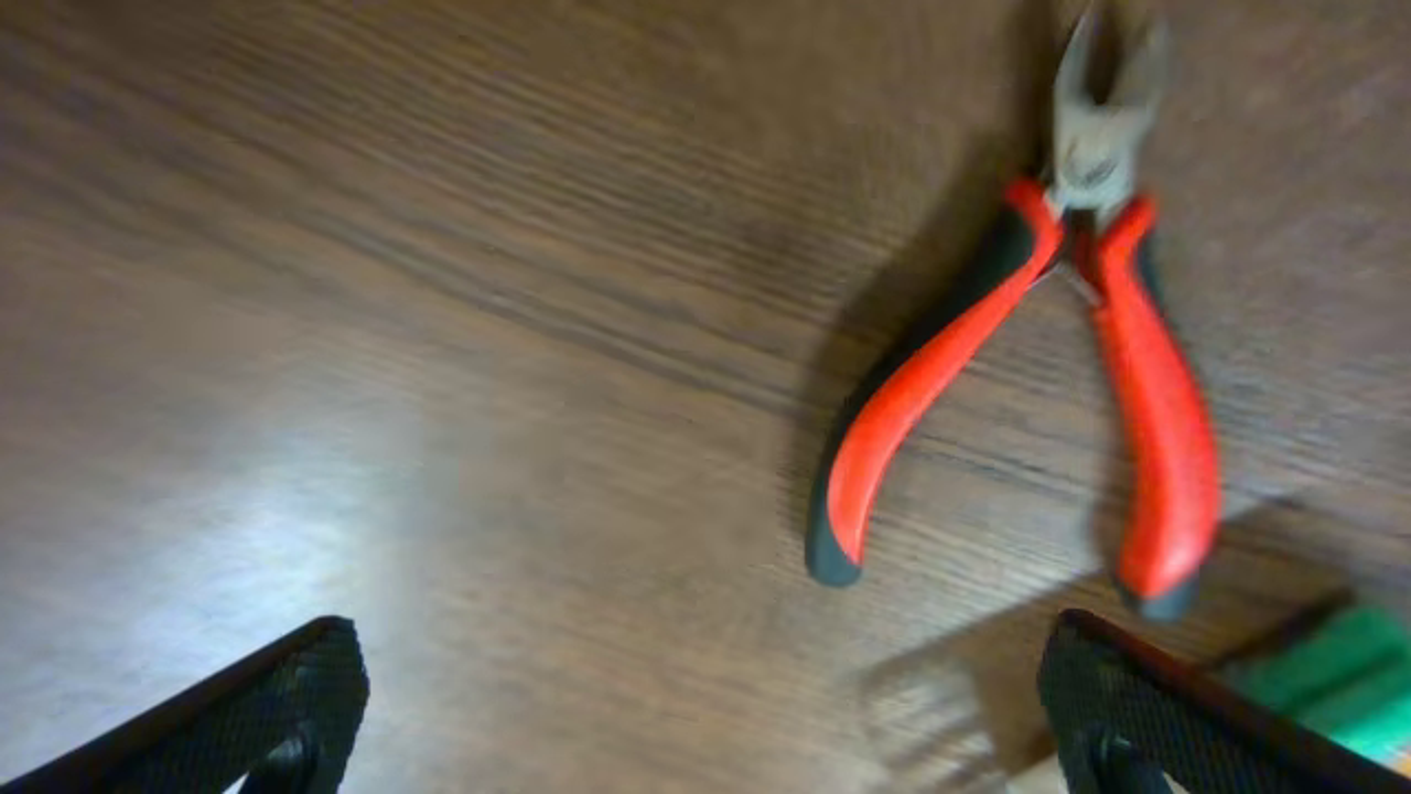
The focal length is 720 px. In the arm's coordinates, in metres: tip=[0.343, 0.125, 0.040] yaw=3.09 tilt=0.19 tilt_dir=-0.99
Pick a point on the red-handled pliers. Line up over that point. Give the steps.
Red-handled pliers: pixel (1154, 398)
Spot straight below the gripper: (735, 478)
Error right in the image ≈ 0.076 m
Error up in the image ≈ 0.024 m
Image right, in the arm's axes = (cos(yaw), sin(yaw)) = (cos(3.09), sin(3.09)) = (-0.999, 0.052)
Image up, in the arm's axes = (-sin(yaw), cos(yaw)) = (-0.052, -0.999)
Move = error right × image right + error up × image up = 0.076 × (-0.999, 0.052) + 0.024 × (-0.052, -0.999) = (-0.077, -0.020) m
Goal = tip + move = (0.343, 0.125) + (-0.077, -0.020) = (0.266, 0.105) m
Length of the move = √((-0.077)² + (-0.020)²) = 0.080 m
Already lined up (within 0.02 m)? 0.080 ≥ 0.02, so no
